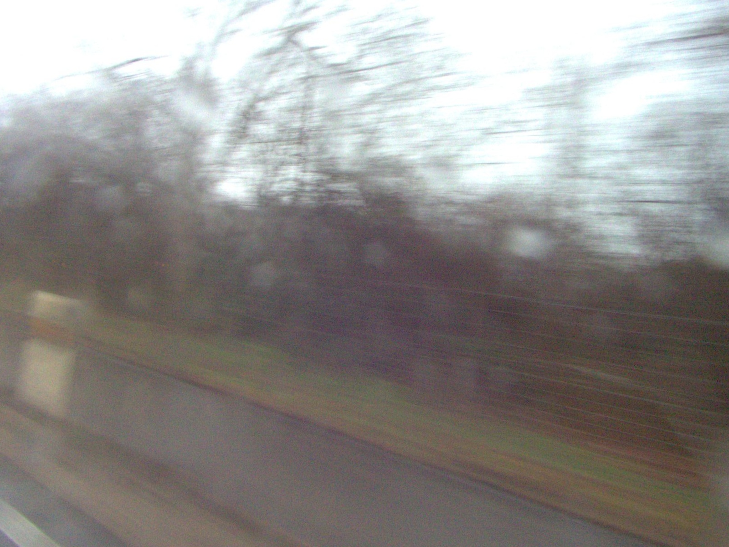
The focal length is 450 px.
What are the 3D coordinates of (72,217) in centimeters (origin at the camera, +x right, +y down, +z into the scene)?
(-796, -147, 1201)

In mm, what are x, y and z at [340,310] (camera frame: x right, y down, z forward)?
(-555, 824, 10308)

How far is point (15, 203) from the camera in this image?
15.0m

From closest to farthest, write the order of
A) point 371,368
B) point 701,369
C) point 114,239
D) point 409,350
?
point 701,369 → point 371,368 → point 409,350 → point 114,239

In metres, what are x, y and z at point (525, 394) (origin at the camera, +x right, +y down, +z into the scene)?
(2.68, 1.96, 7.57)

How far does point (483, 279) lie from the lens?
26.8 ft

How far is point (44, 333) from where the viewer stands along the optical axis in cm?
410

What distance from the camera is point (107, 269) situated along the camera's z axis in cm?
1381

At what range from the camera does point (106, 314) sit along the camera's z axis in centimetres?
1135

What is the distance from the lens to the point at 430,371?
27.7ft

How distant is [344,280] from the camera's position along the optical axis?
32.9ft

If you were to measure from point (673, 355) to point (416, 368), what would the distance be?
155 inches

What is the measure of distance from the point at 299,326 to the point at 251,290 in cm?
308

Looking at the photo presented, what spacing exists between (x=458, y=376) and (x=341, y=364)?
225 cm

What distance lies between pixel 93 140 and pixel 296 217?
6258mm

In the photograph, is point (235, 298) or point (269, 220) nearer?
point (269, 220)

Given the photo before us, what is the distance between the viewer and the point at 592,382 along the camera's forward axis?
23.2 feet

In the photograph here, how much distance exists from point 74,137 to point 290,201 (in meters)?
7.71

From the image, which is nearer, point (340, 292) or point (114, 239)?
point (340, 292)

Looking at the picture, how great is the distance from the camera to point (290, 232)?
996 cm

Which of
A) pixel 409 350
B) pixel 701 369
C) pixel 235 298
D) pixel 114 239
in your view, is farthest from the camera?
pixel 114 239

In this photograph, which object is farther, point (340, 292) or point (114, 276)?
point (114, 276)

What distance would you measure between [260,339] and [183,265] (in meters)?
2.84
